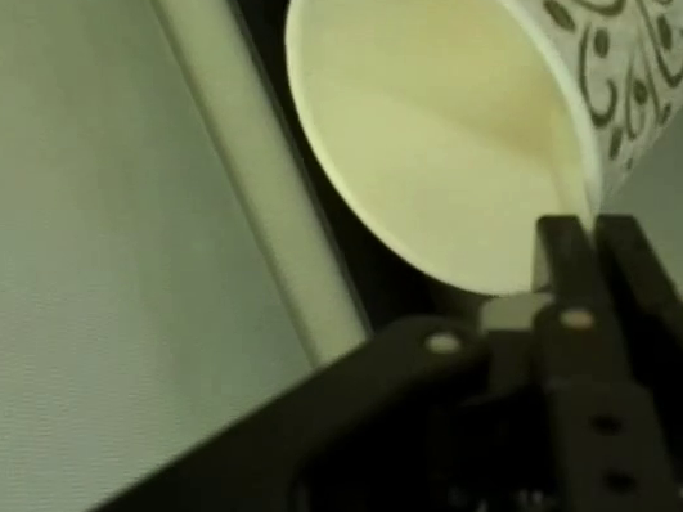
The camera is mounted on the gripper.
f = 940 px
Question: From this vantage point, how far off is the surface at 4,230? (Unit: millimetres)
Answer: 267 millimetres from the camera.

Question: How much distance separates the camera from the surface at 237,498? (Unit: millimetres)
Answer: That's 95 millimetres.

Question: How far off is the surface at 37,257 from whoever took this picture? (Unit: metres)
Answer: The camera is 0.275 metres from the surface at 37,257.

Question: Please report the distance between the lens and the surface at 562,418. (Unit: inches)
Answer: I'd estimate 3.9 inches.

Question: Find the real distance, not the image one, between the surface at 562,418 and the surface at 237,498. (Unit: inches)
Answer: Estimated: 1.3 inches.

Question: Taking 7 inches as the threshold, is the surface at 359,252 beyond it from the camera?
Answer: Yes.

